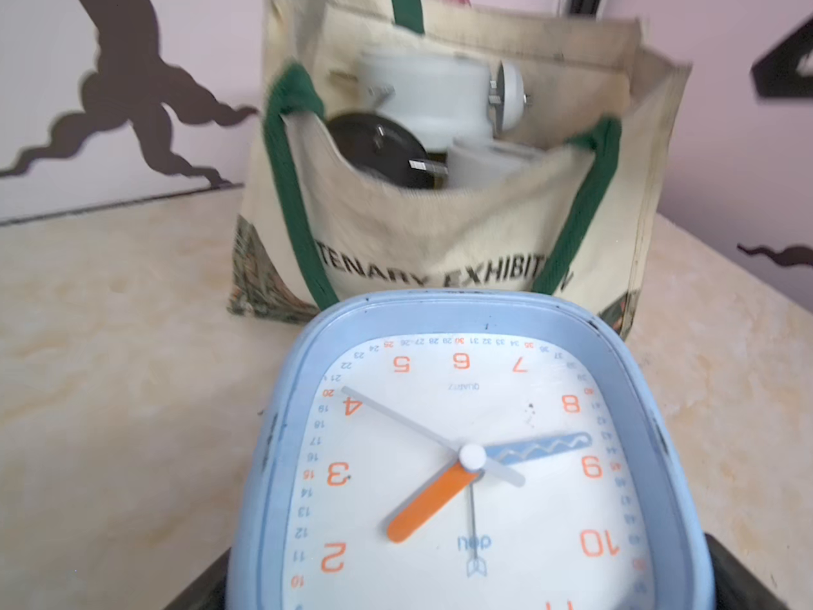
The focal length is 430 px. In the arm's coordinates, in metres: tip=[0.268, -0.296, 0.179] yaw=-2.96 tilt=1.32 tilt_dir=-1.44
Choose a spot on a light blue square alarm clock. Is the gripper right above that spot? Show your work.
Light blue square alarm clock: at (473, 567)
Where the gripper would land: (464, 566)
Gap right in the image ~ 0.001 m
Gap up in the image ~ -0.002 m
Image right, in the arm's axes = (cos(yaw), sin(yaw)) = (cos(-2.96), sin(-2.96)) = (-0.984, -0.181)
Image up, in the arm's axes = (-sin(yaw), cos(yaw)) = (0.181, -0.984)
Move = gap right * image right + gap up * image up = 0.001 * (-0.984, -0.181) + (-0.002) * (0.181, -0.984) = (-0.001, 0.002) m
New position = tip + move = (0.268, -0.296) + (-0.001, 0.002) = (0.267, -0.294) m
Length of the move = sqrt((-0.001)**2 + 0.002**2) = 0.002 m
Lined up (within 0.02 m)? 0.002 < 0.02, so yes
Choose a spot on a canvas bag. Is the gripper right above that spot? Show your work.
Canvas bag: at (336, 234)
Where the gripper would land: (464, 566)
Gap right in the image ~ -0.062 m
Gap up in the image ~ 0.157 m
Image right, in the arm's axes = (cos(yaw), sin(yaw)) = (cos(-2.96), sin(-2.96)) = (-0.984, -0.181)
Image up, in the arm's axes = (-sin(yaw), cos(yaw)) = (0.181, -0.984)
Move = gap right * image right + gap up * image up = -0.062 * (-0.984, -0.181) + 0.157 * (0.181, -0.984) = (0.089, -0.143) m
New position = tip + move = (0.268, -0.296) + (0.089, -0.143) = (0.357, -0.439) m
Length of the move = sqrt(0.089**2 + (-0.143)**2) = 0.168 m
Lined up (within 0.02 m)? 0.168 >= 0.02, so no
